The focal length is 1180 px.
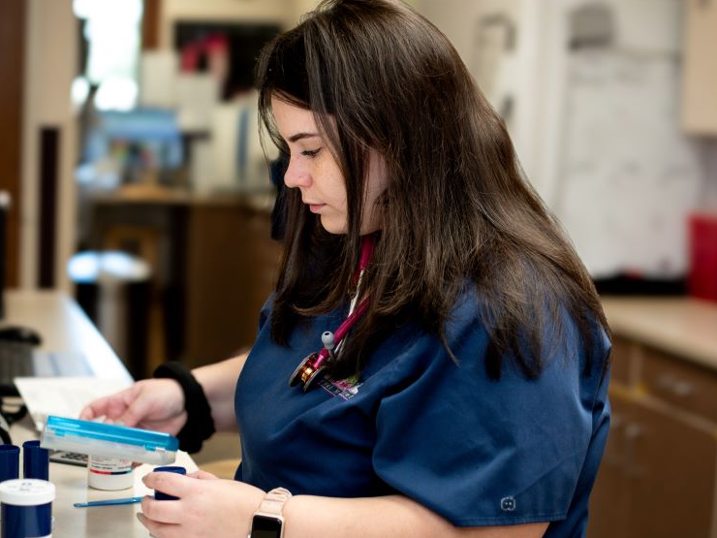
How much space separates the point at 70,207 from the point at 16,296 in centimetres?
87

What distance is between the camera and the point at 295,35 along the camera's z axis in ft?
4.71

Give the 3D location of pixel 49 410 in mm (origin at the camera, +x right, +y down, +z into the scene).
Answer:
(-487, 223, 1846)

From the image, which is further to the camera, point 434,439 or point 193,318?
point 193,318

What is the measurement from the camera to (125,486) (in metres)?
1.58

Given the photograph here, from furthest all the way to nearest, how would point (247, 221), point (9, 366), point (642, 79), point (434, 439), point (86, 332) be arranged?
point (247, 221)
point (642, 79)
point (86, 332)
point (9, 366)
point (434, 439)

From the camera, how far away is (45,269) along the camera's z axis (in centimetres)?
412

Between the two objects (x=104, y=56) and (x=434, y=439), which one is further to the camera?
(x=104, y=56)

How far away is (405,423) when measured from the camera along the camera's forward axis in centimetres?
129

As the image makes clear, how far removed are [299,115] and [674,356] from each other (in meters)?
1.90

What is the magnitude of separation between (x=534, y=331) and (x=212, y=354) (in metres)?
4.91

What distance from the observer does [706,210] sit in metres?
3.83

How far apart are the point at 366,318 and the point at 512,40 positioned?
97.6 inches

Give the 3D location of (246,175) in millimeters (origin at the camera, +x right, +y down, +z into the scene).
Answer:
(-571, -474, 6019)

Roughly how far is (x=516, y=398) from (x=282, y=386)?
1.10 ft

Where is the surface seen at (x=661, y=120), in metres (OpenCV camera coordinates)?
(0.95, -0.46, 3.75)

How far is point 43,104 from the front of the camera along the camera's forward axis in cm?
398

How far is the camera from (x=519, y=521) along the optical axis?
1.25 metres

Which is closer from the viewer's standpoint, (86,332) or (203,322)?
(86,332)

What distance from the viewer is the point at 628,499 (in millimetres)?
3204

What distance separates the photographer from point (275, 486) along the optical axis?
143 cm

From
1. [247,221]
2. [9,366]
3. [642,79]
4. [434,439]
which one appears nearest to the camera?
[434,439]

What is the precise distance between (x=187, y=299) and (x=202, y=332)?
192mm
